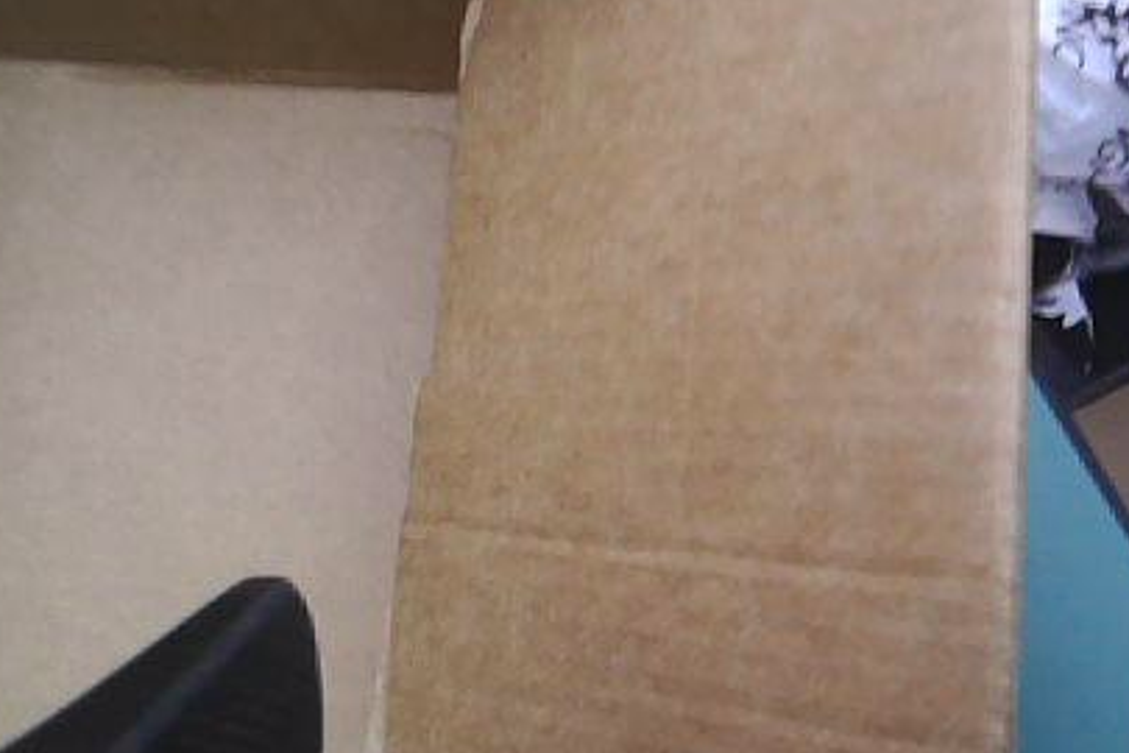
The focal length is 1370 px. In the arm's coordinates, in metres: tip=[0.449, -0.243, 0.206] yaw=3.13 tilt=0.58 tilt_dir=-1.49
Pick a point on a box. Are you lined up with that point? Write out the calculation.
Box: at (137, 238)
Where the gripper would land: (757, 645)
Gap right in the picture ≈ -0.121 m
Gap up in the picture ≈ 0.075 m
Picture right, in the arm's axes = (cos(yaw), sin(yaw)) = (cos(3.13), sin(3.13)) = (-1.000, 0.012)
Picture up, in the arm's axes = (-sin(yaw), cos(yaw)) = (-0.012, -1.000)
Move = gap right · picture right + gap up · picture up = -0.121 · (-1.000, 0.012) + 0.075 · (-0.012, -1.000) = (0.120, -0.076) m
New position = tip + move = (0.449, -0.243) + (0.120, -0.076) = (0.569, -0.319) m
Length of the move = √(0.120² + (-0.076)²) = 0.142 m
Lined up (within 0.02 m)? 0.142 ≥ 0.02, so no
